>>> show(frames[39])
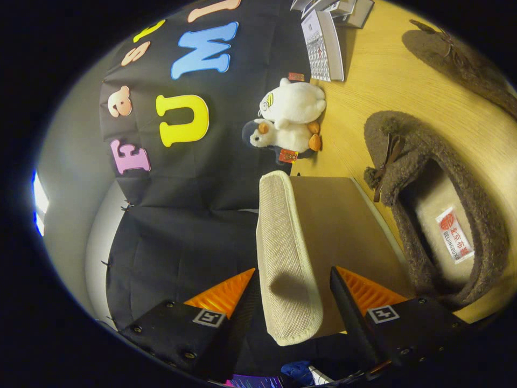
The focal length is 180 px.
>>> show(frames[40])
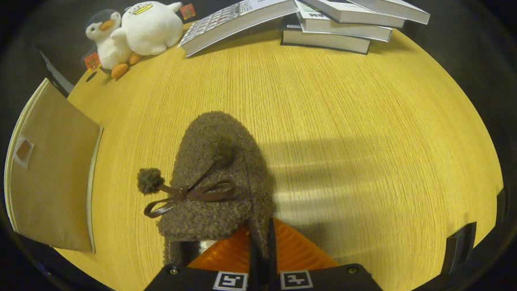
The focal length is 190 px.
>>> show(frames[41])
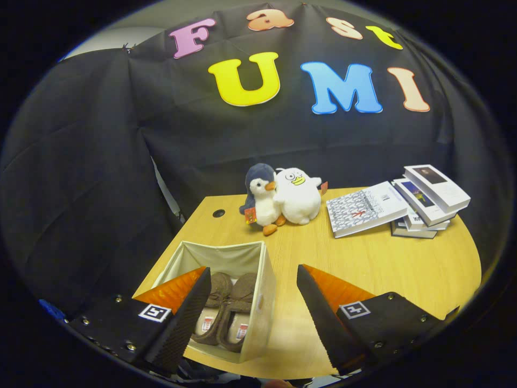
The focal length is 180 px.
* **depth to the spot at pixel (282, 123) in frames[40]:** 24 cm
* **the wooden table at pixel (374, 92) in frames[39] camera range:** 20 cm
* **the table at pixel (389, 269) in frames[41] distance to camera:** 33 cm
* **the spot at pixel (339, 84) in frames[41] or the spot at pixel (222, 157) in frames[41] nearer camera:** the spot at pixel (339, 84) in frames[41]
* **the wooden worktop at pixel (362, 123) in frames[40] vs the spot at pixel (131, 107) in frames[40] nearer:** the wooden worktop at pixel (362, 123) in frames[40]
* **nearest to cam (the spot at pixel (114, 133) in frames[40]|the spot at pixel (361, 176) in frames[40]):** the spot at pixel (361, 176) in frames[40]
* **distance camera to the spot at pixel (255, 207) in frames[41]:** 55 cm
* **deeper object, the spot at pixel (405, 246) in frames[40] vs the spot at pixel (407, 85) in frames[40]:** the spot at pixel (407, 85) in frames[40]
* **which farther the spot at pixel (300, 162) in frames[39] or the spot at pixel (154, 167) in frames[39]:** the spot at pixel (154, 167) in frames[39]
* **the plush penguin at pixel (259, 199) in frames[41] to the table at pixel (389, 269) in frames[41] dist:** 45 cm
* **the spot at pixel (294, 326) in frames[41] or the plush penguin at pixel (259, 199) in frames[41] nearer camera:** the spot at pixel (294, 326) in frames[41]
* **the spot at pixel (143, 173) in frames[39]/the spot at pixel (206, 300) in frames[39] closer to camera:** the spot at pixel (206, 300) in frames[39]
